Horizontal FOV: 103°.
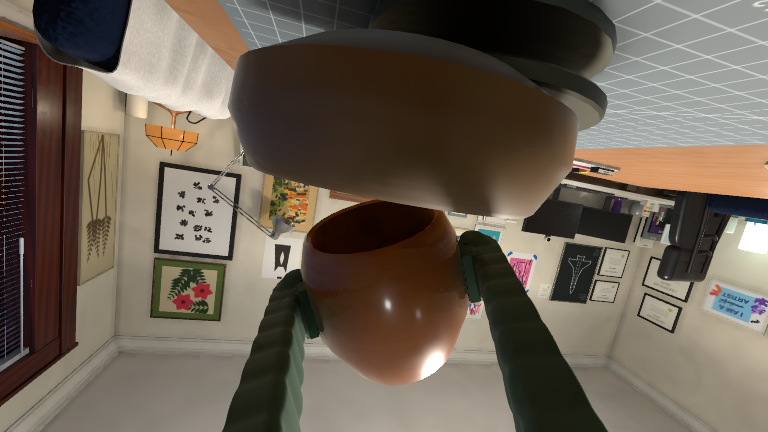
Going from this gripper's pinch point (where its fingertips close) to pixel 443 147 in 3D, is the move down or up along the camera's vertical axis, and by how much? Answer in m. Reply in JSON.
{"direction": "up", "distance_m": 0.069}

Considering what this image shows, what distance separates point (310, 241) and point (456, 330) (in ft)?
0.347

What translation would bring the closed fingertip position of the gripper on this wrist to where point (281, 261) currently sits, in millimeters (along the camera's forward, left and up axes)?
(2311, 850, -331)

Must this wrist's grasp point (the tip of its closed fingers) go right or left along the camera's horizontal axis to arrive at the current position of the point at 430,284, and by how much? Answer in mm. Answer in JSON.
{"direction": "right", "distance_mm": 22}

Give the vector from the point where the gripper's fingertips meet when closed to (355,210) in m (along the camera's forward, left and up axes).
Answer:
(0.011, 0.025, 0.050)

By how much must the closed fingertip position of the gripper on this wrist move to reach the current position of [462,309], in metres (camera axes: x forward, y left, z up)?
(-0.039, -0.046, -0.013)

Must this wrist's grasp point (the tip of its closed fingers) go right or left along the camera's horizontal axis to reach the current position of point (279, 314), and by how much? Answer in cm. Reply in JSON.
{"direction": "left", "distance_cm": 6.0}

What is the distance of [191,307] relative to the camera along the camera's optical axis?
2.449 metres

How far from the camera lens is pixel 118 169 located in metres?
2.119

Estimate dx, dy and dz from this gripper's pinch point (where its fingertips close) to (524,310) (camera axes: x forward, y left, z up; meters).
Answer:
(-0.112, -0.051, 0.009)

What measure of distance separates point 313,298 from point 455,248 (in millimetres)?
90

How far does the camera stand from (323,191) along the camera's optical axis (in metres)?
2.505

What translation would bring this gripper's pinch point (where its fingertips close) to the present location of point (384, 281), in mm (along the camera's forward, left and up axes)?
(-70, 2, 12)

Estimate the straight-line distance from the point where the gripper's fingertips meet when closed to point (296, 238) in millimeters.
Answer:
2418

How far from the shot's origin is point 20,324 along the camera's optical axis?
1.609 m

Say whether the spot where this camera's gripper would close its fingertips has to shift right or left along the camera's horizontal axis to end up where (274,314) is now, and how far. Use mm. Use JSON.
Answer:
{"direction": "left", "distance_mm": 64}

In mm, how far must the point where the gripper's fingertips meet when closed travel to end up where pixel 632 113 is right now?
322

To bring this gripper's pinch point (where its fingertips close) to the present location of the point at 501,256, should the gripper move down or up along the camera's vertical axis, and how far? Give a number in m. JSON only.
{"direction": "up", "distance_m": 0.022}

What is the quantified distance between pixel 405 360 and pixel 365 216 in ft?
0.370

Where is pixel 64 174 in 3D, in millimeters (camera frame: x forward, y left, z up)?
(1653, 1718, 223)
